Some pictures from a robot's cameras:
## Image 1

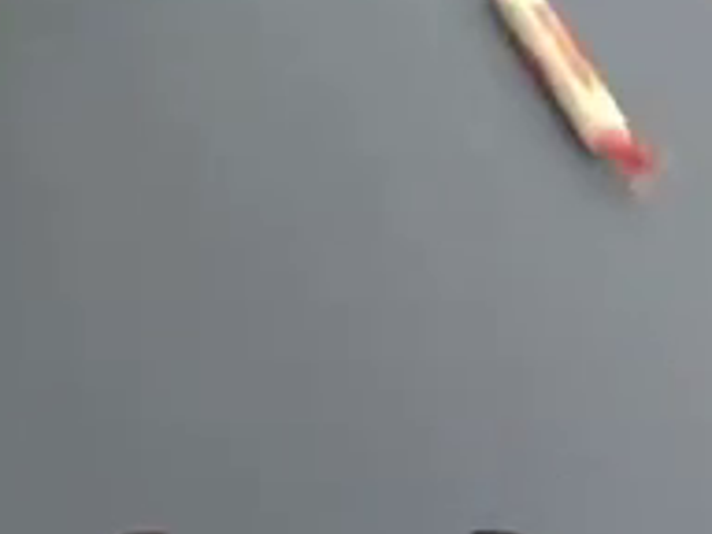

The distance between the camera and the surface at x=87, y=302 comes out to 250 mm.
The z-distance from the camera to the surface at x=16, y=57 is 285 mm.
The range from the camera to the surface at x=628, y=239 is 331 mm.
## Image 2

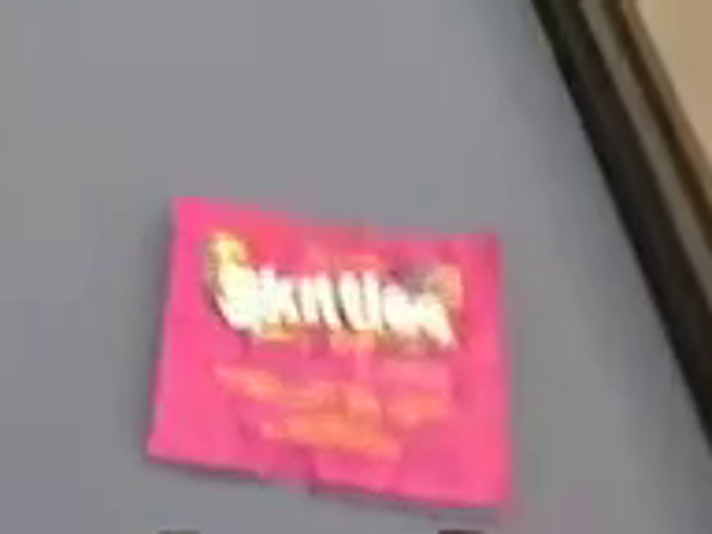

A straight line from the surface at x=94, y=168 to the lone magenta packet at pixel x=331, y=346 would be 76 mm long.
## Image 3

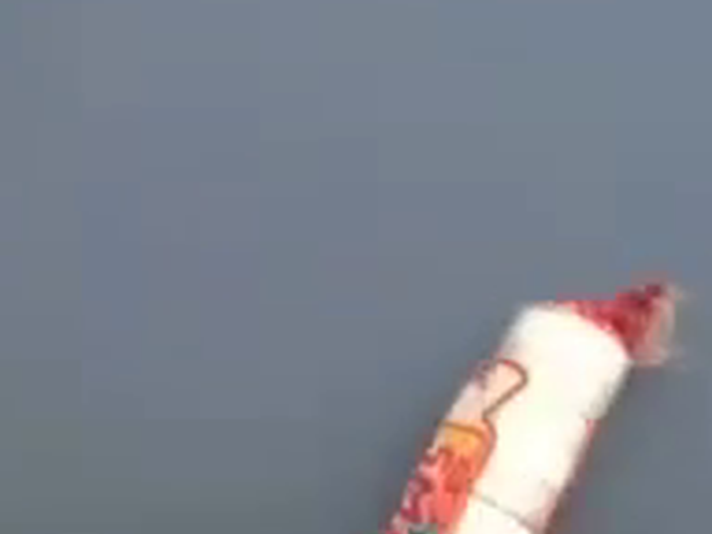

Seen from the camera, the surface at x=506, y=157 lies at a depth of 136 mm.
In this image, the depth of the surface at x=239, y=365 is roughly 124 mm.
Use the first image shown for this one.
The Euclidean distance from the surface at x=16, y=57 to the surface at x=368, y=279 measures 99 mm.
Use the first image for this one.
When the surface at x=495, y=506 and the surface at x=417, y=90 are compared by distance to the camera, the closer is the surface at x=495, y=506.
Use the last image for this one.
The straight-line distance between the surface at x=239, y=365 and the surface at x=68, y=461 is 20 mm.
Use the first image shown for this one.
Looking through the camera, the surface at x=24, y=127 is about 273 mm away.
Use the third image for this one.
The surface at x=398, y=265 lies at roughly 130 mm from the camera.
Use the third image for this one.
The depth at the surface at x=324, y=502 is 120 mm.
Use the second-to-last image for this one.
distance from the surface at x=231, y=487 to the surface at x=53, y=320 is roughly 57 mm
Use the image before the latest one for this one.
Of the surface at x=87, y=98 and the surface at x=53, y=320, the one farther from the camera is the surface at x=87, y=98.
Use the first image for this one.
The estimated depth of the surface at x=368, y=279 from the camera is 285 mm.
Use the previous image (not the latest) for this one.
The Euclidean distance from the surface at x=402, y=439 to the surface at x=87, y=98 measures 122 mm.
